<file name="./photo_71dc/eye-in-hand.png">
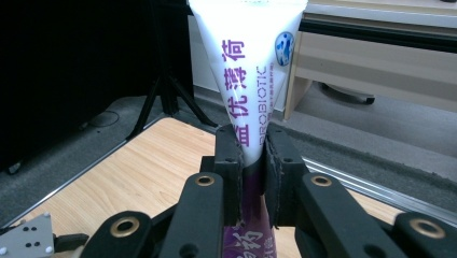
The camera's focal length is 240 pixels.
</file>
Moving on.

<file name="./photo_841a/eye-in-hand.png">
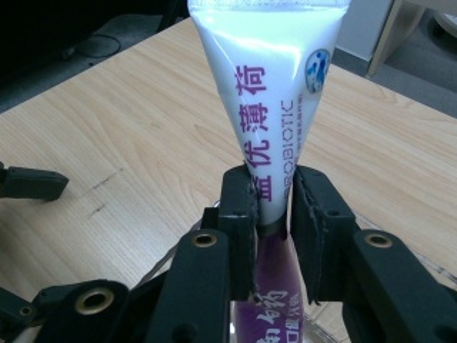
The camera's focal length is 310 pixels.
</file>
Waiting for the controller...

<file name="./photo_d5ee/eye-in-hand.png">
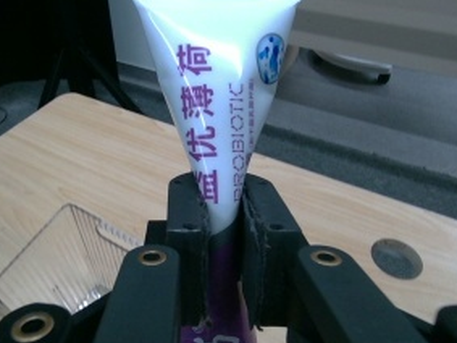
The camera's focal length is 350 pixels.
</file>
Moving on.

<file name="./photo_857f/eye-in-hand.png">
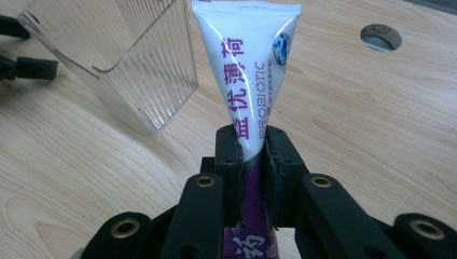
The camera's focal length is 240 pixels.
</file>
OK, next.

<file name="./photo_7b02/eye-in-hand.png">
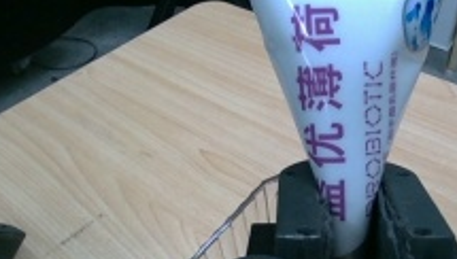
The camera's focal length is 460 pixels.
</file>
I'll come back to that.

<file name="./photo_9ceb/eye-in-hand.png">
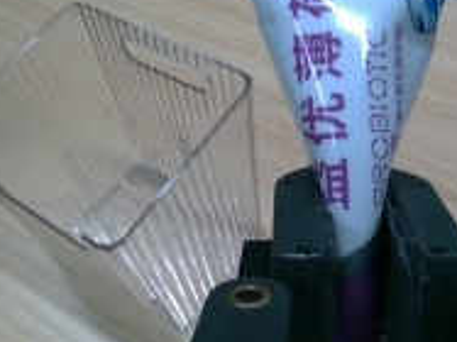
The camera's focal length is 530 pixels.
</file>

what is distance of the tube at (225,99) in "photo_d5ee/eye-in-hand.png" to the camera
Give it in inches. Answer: 2.9 inches
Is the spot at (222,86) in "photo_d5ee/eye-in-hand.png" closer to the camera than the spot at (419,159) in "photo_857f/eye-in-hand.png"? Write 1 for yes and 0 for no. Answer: 1
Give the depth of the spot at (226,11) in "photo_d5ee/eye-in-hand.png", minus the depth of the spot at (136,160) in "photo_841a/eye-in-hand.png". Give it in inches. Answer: -8.3 inches
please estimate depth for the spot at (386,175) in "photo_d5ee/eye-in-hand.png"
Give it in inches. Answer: 52.5 inches
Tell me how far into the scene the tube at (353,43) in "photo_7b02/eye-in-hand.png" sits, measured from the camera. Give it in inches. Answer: 2.7 inches
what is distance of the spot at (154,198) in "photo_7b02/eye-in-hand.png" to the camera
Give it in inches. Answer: 12.3 inches
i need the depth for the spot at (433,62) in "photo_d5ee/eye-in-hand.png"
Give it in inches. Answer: 47.2 inches
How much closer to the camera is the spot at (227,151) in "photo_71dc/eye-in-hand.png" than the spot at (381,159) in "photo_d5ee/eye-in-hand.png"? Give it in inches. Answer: 51.5 inches
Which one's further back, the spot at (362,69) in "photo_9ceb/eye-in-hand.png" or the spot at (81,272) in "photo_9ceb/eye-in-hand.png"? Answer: the spot at (81,272) in "photo_9ceb/eye-in-hand.png"
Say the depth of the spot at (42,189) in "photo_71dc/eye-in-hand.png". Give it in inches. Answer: 46.7 inches
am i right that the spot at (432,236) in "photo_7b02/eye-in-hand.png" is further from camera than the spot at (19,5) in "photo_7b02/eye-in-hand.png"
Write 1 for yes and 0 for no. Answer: 0
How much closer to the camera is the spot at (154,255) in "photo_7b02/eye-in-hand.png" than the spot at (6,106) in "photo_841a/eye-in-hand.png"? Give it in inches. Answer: 38.4 inches
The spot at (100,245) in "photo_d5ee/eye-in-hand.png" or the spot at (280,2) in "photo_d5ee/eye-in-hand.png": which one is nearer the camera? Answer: the spot at (280,2) in "photo_d5ee/eye-in-hand.png"
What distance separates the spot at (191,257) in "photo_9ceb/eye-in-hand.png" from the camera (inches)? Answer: 9.5 inches
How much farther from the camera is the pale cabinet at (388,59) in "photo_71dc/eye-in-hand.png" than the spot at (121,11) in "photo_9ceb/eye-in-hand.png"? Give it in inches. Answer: 23.9 inches
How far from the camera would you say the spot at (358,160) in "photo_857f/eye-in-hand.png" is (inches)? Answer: 9.0 inches
